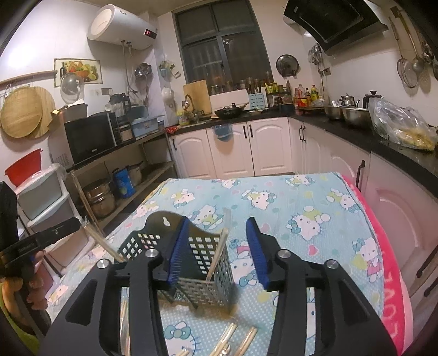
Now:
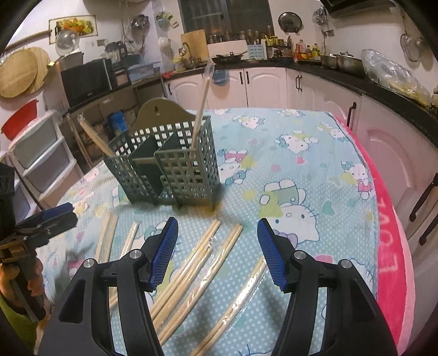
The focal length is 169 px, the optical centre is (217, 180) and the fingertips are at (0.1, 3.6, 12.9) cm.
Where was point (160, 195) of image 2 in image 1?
[176, 298]
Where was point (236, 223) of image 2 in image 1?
[251, 326]
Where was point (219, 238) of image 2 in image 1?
[236, 339]
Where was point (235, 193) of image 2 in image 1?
[249, 295]
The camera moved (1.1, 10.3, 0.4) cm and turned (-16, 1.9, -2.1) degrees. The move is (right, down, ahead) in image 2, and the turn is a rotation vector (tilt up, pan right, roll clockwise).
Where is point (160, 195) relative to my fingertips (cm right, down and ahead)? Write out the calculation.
In image 1: (176, 298)
Lens distortion: too large to triangulate
Estimated depth ≈ 27.2 cm
Right of the camera ≈ -9.6 cm
Down from the camera ≈ 2.7 cm
Offset = (right, down, depth) − fingertips = (-9.6, 2.7, 27.2) − (0.1, 3.6, 12.9) = (-9.7, -0.9, 14.3) cm
Between the fingers? no
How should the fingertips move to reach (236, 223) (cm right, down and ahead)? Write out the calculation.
In image 1: (251, 326)
Lens distortion: too large to triangulate
Estimated depth ≈ 22.8 cm
Right of the camera ≈ 2.6 cm
Down from the camera ≈ 6.0 cm
Offset = (right, down, depth) − fingertips = (2.6, 6.0, 22.8) − (0.1, 3.6, 12.9) = (2.5, 2.4, 9.9) cm
Between the fingers? no
